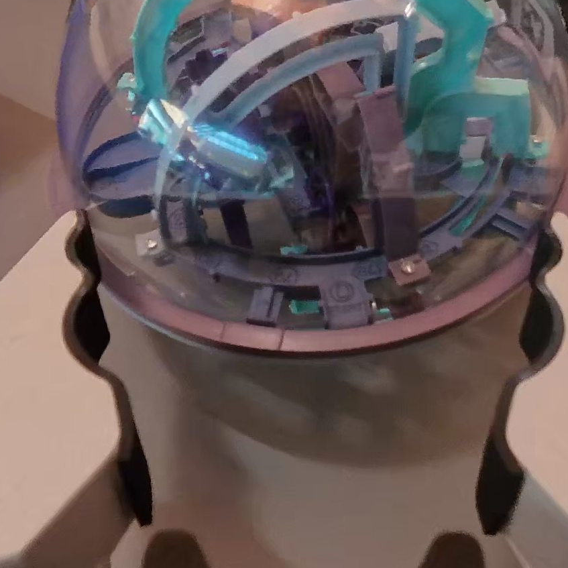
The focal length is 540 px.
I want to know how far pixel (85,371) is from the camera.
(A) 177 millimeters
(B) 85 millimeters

B

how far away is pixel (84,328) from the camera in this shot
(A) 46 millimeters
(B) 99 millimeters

B

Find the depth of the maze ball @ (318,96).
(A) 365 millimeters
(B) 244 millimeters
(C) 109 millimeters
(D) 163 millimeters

C

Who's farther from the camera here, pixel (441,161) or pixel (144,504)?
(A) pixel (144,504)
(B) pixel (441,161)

A

